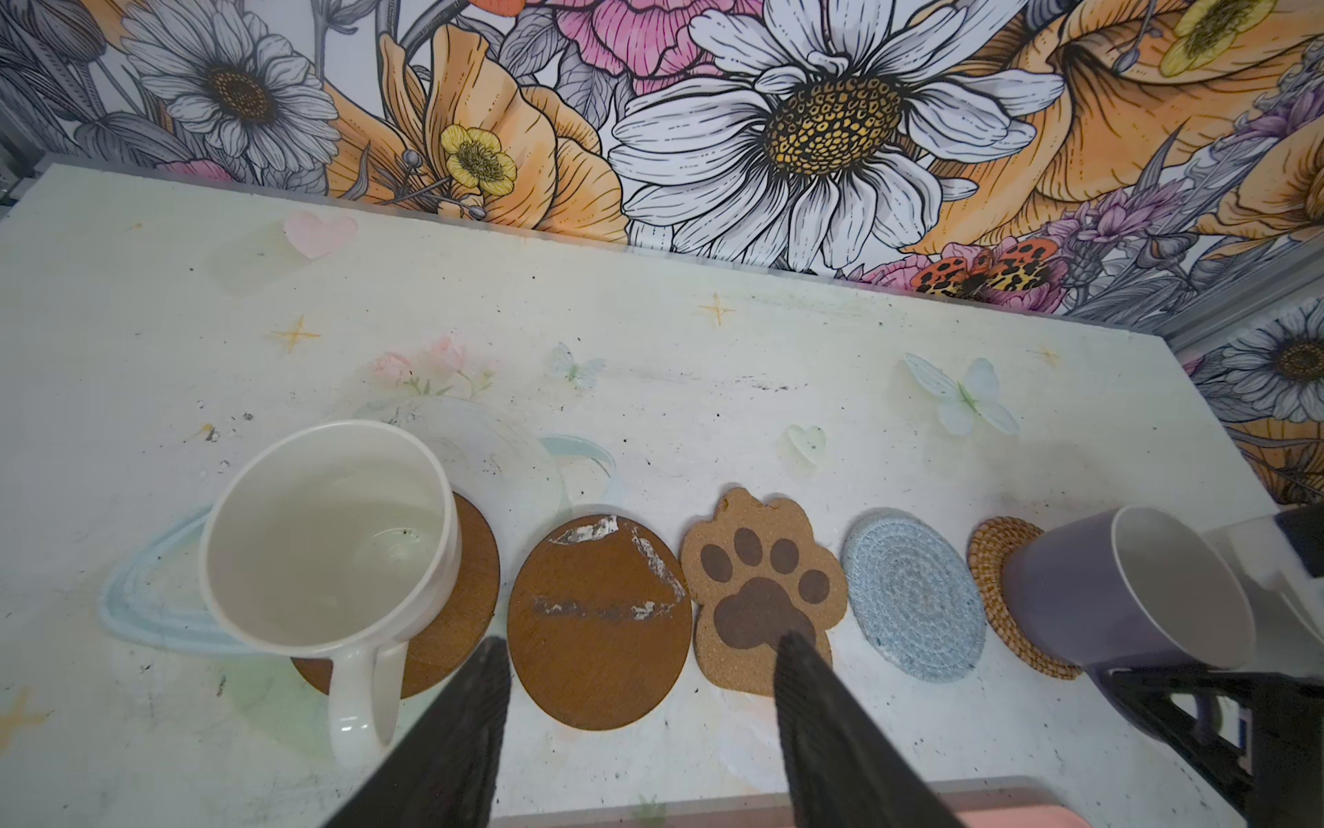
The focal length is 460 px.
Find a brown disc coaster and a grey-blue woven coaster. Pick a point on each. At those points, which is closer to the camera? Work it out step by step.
Brown disc coaster: at (600, 596), depth ≈ 27.5 cm
Grey-blue woven coaster: at (917, 605), depth ≈ 32.2 cm
Depths: 27.5 < 32.2
Closer: brown disc coaster
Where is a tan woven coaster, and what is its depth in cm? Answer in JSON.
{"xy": [1000, 536], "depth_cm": 36.9}
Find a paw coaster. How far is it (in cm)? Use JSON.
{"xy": [765, 582], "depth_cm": 30.6}
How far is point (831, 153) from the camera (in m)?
0.388
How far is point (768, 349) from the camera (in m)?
0.415
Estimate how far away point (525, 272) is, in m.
0.395
